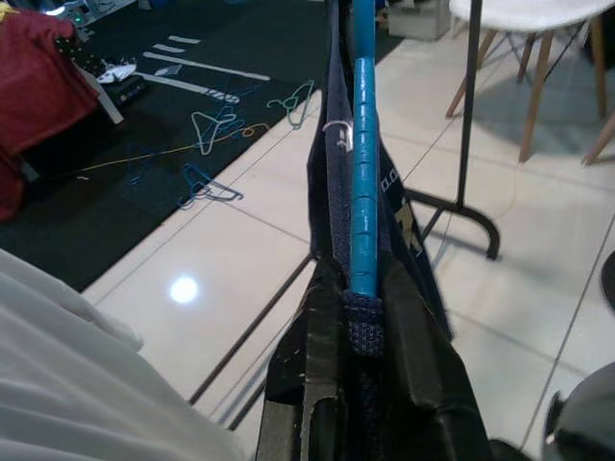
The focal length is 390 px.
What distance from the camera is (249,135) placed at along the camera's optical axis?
4.771 ft

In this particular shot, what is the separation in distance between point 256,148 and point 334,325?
1387 millimetres

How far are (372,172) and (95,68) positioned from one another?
62.41 inches

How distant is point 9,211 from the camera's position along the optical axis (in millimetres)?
1360

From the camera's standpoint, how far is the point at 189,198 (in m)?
1.289

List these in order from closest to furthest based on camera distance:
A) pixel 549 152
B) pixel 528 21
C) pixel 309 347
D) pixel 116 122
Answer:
pixel 309 347 < pixel 528 21 < pixel 549 152 < pixel 116 122

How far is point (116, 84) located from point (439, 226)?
151.8cm

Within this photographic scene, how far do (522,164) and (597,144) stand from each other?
19.5cm

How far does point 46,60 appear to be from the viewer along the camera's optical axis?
130.4 centimetres

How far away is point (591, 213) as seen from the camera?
1.030 m

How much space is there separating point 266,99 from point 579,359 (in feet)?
4.425

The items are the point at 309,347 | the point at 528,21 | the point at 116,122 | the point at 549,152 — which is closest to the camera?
the point at 309,347

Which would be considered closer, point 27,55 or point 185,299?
point 185,299

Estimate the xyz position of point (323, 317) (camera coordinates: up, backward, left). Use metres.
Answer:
(-0.016, -0.072, -0.002)

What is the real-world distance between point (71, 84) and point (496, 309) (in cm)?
151.3

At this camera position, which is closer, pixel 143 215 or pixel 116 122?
pixel 143 215

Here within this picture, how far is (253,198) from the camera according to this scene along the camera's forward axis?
1.243 metres

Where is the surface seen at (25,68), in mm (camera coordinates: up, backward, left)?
(536, -1280, 936)

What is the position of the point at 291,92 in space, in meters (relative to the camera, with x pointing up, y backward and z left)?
(0.571, -1.602, 0.079)

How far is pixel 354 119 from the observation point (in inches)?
4.79

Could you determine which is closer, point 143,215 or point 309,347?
point 309,347

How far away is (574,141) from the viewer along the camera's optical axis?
1.208 meters

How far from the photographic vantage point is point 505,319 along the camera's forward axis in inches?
34.71
